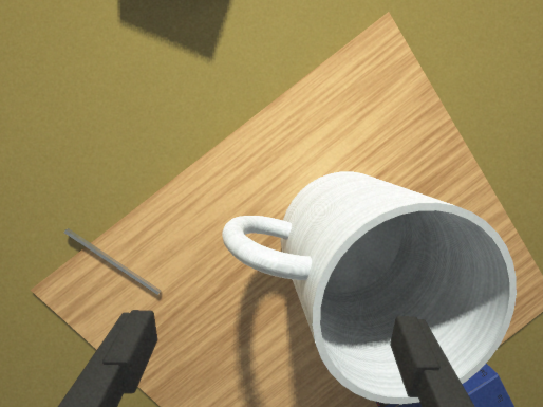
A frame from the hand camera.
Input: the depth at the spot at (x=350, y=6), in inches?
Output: 8.2 inches
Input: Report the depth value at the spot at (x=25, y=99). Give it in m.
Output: 0.203 meters
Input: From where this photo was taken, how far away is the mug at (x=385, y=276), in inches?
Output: 9.2 inches
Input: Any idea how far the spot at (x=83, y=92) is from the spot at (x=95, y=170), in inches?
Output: 1.7 inches
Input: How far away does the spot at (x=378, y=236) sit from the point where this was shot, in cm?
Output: 23.1 centimeters
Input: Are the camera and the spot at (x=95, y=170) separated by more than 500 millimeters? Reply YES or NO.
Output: NO
